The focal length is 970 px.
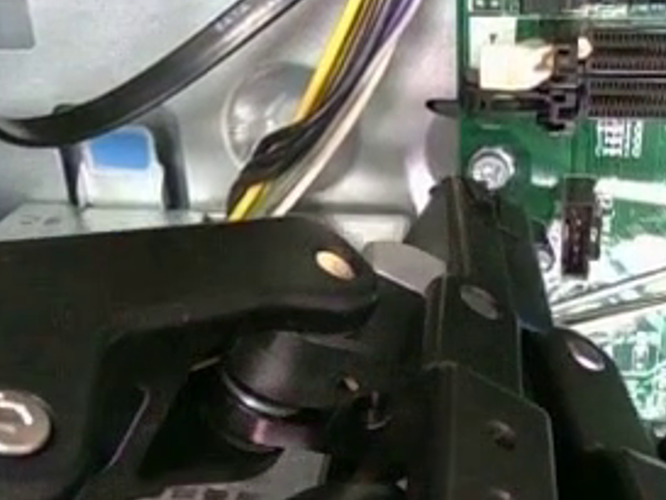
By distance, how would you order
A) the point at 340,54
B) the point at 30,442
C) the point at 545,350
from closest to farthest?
the point at 30,442, the point at 545,350, the point at 340,54

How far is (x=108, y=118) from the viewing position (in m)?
0.156

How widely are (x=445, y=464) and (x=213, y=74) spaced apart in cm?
12.5

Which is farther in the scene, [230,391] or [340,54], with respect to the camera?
[340,54]

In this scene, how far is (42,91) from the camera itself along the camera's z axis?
0.663ft

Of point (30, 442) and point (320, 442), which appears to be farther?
point (320, 442)

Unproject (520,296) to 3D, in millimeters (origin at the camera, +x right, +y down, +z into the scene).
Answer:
(27, 7, 137)

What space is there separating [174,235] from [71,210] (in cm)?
10.9

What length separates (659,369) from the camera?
0.188 m

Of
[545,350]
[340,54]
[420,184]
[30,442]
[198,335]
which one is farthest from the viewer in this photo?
[420,184]

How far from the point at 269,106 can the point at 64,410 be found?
124mm

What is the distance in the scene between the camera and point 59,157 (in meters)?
0.208

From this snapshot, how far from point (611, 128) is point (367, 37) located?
0.046 meters

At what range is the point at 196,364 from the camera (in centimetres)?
10.2

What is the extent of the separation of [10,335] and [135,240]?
0.077 feet

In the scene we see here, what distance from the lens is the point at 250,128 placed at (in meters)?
0.195

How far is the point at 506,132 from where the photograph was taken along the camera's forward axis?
0.174 m

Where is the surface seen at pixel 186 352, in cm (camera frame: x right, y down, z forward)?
(-1.5, 1.0, 9.9)

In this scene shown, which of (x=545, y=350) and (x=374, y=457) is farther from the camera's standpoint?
(x=545, y=350)

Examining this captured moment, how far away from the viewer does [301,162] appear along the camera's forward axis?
0.554ft

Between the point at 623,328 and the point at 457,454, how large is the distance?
0.363 feet

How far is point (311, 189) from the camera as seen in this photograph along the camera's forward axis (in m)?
0.197

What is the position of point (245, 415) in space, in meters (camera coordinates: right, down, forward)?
(-0.010, 0.019, 0.111)
